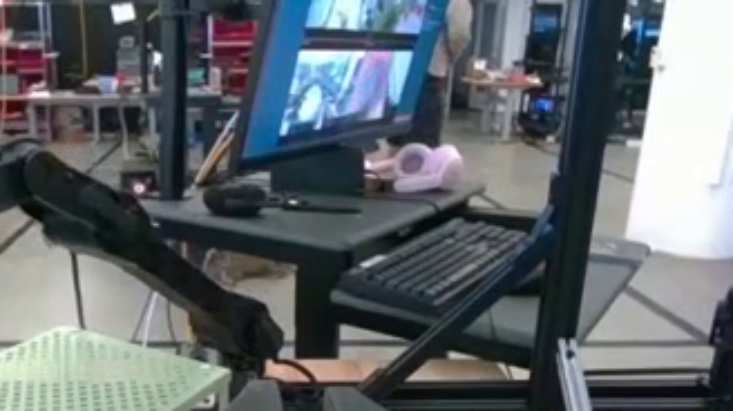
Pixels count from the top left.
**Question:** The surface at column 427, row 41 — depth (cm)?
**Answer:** 108.4

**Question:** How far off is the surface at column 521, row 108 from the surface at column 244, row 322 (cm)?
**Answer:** 368.5

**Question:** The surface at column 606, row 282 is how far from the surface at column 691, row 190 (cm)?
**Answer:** 293.8

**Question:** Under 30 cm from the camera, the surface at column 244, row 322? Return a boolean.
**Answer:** false

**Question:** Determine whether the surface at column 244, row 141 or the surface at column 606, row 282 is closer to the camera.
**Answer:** surface at column 244, row 141

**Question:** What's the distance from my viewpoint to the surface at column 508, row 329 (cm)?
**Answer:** 80.8

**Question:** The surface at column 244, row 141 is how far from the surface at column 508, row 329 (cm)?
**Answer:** 35.1

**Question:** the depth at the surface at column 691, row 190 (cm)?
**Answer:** 366.9

